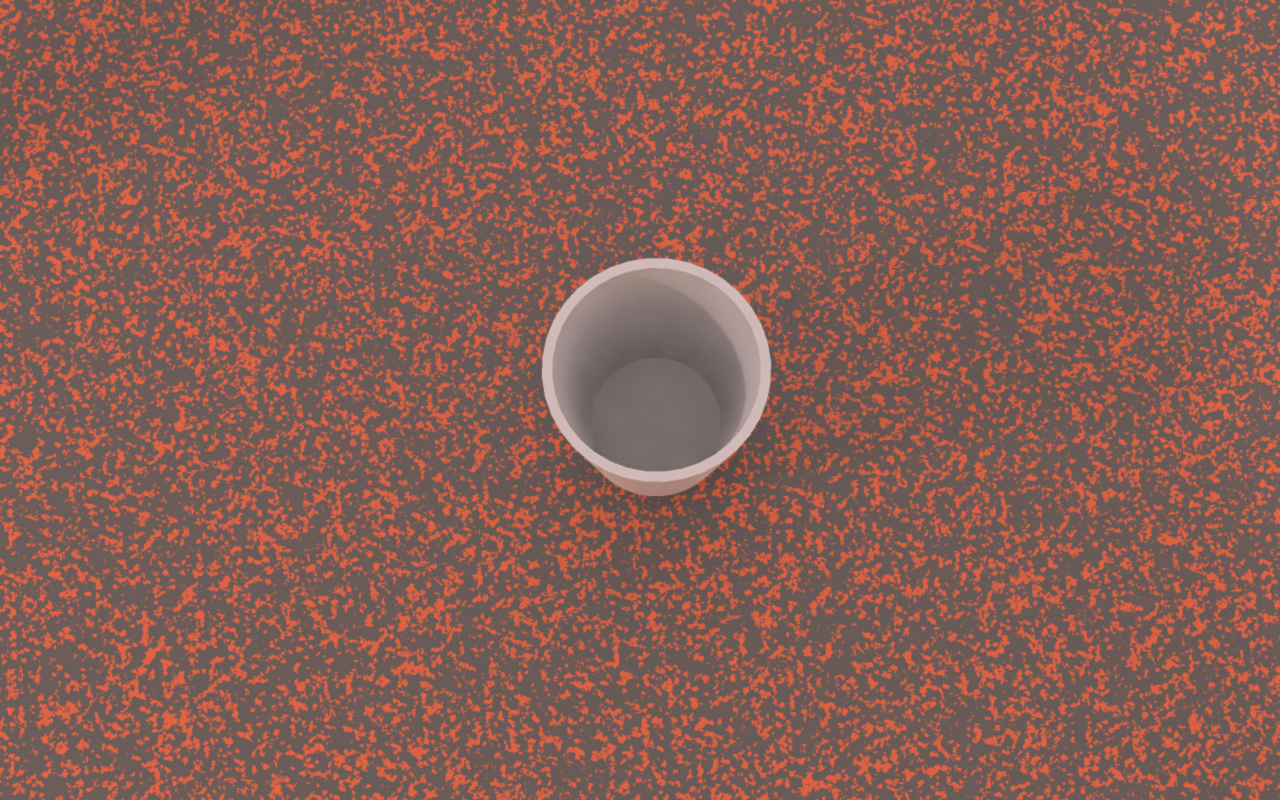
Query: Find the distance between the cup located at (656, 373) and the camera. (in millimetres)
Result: approximately 1000 mm
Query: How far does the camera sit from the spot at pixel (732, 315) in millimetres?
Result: approximately 935 mm
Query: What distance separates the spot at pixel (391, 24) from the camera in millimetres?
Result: approximately 1028 mm
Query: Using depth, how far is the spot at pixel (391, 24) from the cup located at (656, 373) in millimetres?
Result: approximately 146 mm
